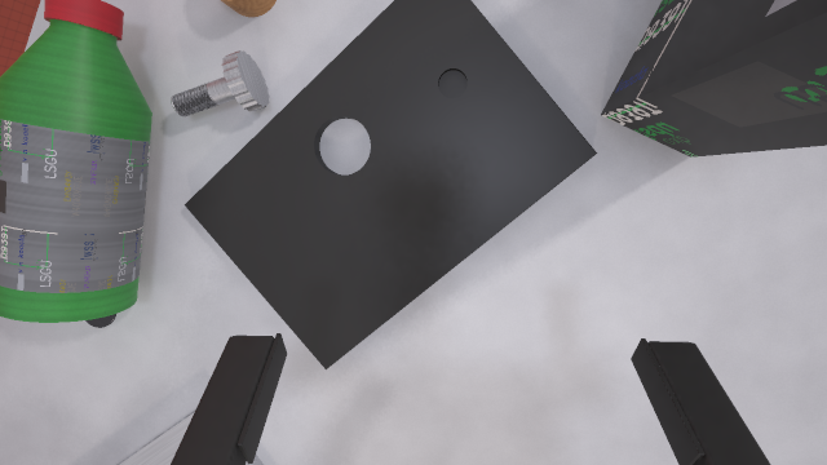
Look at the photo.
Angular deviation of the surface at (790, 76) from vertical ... 0°
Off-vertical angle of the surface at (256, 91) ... 1°
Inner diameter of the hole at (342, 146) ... 31 mm
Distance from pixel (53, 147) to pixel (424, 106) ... 169 mm
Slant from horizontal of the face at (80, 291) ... 53°
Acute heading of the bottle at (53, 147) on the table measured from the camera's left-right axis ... 80°
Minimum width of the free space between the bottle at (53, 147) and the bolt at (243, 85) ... 13 mm
